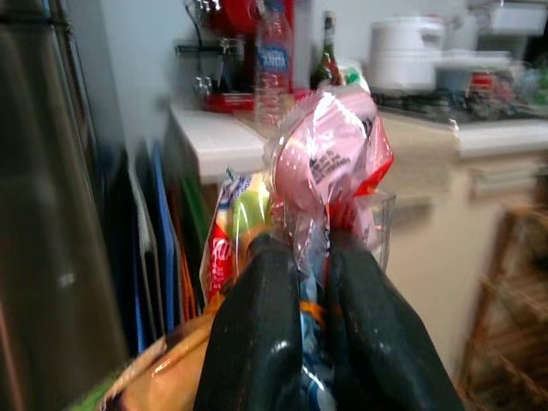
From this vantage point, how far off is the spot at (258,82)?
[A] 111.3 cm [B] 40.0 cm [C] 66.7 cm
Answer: [C] 66.7 cm
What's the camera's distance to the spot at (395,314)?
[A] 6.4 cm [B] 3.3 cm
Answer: [A] 6.4 cm
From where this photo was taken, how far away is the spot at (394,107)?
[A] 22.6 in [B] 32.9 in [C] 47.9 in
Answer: [B] 32.9 in
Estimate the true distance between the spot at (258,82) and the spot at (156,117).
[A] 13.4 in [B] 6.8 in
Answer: [A] 13.4 in
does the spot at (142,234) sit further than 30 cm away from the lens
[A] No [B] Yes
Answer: [B] Yes
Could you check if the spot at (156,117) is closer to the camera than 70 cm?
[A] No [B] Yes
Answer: [A] No
